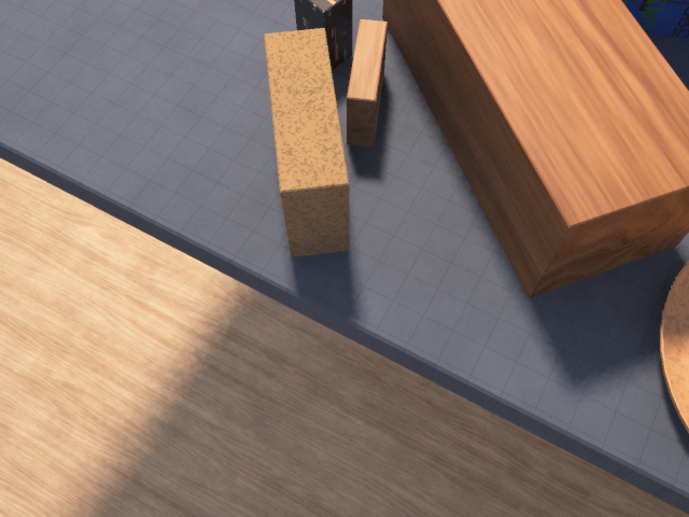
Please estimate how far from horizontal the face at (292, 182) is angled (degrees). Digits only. 0
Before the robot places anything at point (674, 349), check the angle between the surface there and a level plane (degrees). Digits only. 20
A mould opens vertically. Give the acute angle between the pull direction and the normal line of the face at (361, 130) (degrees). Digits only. 90
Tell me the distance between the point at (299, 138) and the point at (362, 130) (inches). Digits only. 4
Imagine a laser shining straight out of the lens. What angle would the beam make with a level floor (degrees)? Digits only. 63
